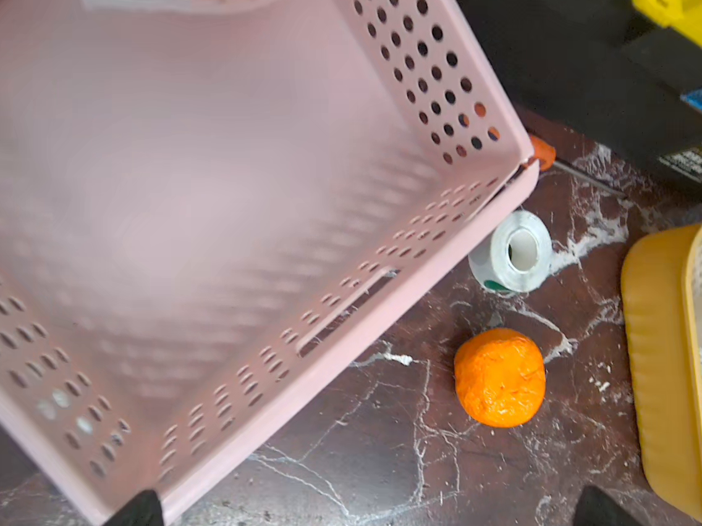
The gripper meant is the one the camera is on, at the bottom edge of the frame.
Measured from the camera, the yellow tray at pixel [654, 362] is 13 inches away.
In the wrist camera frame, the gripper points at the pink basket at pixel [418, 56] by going up.
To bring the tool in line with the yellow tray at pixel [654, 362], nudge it right.
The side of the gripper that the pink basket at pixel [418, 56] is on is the right.
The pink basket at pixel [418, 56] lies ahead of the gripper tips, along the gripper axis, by 8 inches.
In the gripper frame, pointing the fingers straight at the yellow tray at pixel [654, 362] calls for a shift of 9 inches right and 5 inches down.
